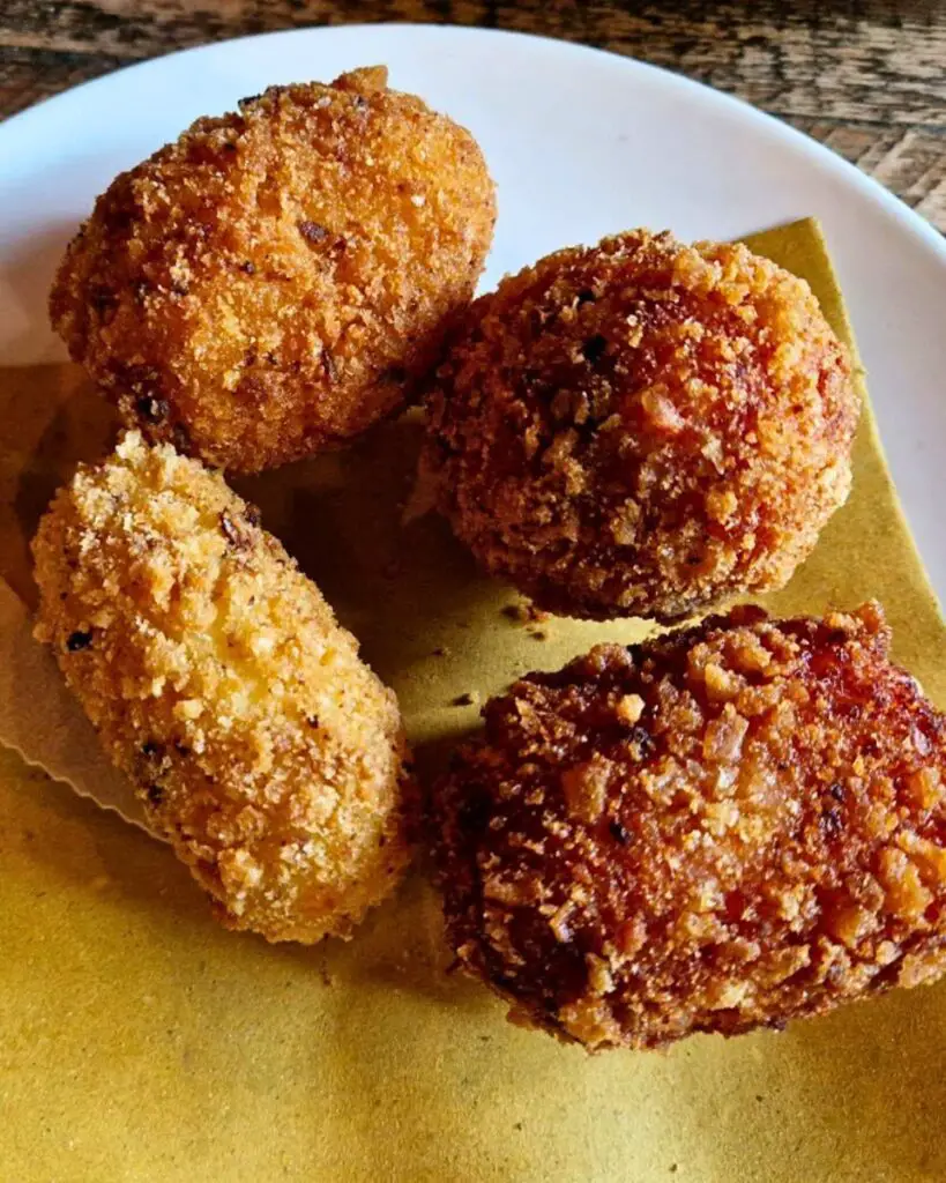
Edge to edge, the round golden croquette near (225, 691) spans 38mm.
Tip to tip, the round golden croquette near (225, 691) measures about 76mm.
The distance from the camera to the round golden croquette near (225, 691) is 256mm.
